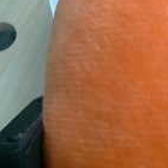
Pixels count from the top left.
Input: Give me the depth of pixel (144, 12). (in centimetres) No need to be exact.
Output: Somewhere near 6 cm.
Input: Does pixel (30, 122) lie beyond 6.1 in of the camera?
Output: No
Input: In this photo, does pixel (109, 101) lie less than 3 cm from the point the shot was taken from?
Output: No
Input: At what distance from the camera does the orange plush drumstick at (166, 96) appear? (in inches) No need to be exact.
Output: About 2 in from the camera.
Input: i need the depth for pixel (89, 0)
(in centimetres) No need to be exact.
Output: 7 cm from the camera.
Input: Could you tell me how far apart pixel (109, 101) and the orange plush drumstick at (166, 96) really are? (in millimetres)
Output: It comes to 13 mm.
